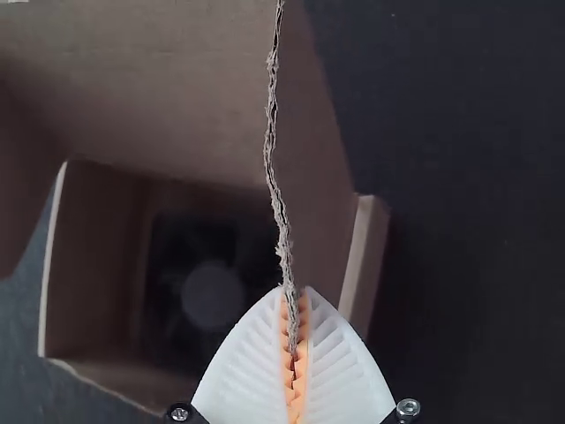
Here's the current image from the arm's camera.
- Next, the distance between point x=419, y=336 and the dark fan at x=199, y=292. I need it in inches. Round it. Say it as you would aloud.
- five inches
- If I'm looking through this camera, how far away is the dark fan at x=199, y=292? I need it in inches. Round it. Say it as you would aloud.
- eleven inches
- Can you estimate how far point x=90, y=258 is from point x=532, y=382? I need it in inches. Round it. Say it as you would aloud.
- eleven inches
